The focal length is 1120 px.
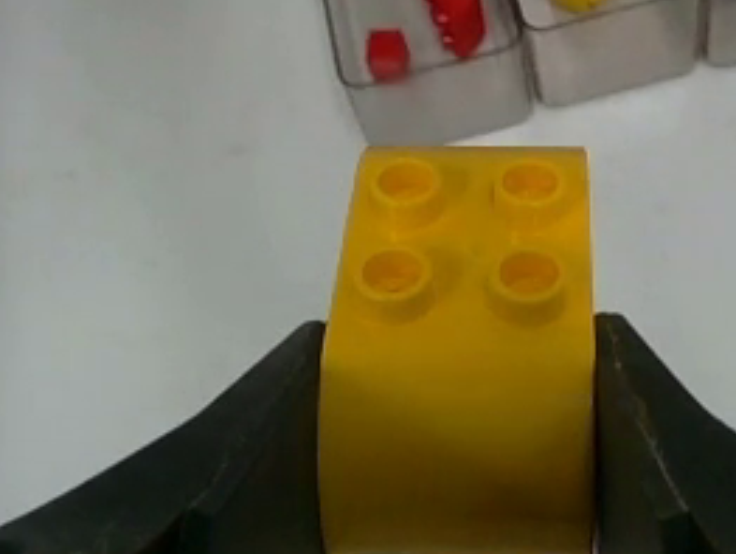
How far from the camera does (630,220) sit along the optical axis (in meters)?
0.464

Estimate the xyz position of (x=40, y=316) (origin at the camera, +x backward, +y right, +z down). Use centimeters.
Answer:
(-51.0, -14.2, 1.6)

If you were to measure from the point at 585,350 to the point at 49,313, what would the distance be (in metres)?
0.417

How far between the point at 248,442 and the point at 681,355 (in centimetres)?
36.0

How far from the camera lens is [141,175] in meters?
0.530

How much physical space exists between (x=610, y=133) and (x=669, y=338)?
10.0cm

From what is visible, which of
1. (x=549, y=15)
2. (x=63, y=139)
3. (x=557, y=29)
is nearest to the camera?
(x=557, y=29)

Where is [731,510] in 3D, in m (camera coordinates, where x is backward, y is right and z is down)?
(-0.082, 0.027, 0.018)

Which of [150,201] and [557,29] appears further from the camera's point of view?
[150,201]

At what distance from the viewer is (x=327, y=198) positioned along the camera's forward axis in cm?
50.2

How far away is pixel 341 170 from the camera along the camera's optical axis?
0.506 meters

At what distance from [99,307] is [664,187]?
0.252m

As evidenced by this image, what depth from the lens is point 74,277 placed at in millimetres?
515

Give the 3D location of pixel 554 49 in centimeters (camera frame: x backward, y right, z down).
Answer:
(-45.6, 7.9, -9.5)

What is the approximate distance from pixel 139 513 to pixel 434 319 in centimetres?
5.2

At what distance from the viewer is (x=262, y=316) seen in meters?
0.485

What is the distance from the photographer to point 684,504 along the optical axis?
0.083 meters

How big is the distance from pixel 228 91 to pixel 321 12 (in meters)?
0.060

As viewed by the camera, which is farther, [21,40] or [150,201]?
[21,40]

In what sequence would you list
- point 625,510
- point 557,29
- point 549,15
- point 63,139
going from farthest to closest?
point 63,139 > point 549,15 > point 557,29 > point 625,510

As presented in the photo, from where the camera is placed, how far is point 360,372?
0.128 m

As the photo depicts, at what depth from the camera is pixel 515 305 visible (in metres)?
0.128
